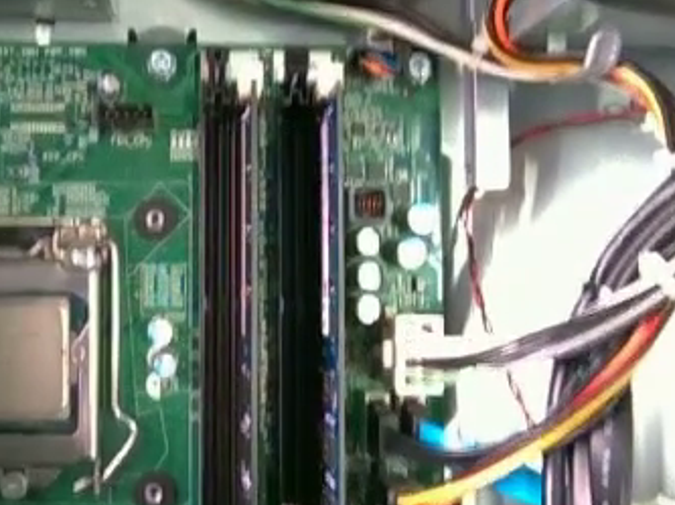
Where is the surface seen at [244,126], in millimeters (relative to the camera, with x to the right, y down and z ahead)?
(-26, -35, 220)

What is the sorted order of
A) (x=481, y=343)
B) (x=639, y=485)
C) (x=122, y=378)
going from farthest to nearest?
(x=639, y=485), (x=122, y=378), (x=481, y=343)

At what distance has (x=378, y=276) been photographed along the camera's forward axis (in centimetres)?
21.8

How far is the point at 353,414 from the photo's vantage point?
22.7 cm

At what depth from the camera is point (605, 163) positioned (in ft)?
0.853

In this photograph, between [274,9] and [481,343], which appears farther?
[274,9]

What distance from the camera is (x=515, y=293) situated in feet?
0.828

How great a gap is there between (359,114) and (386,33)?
0.024 m

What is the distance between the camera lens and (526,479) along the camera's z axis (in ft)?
0.645

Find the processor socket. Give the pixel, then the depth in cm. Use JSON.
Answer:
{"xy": [9, 359], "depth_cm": 20.5}

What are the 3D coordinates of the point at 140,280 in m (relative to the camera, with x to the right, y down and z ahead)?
(-0.054, 0.008, 0.218)

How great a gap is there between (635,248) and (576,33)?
68 millimetres

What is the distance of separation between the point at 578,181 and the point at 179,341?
0.131 m

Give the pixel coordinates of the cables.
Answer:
[580, 416]

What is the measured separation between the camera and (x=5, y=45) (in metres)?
0.214

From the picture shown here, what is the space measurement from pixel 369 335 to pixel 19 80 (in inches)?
4.77

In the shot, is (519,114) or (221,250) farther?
(519,114)

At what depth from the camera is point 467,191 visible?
24.5 cm

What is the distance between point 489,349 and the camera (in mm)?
193
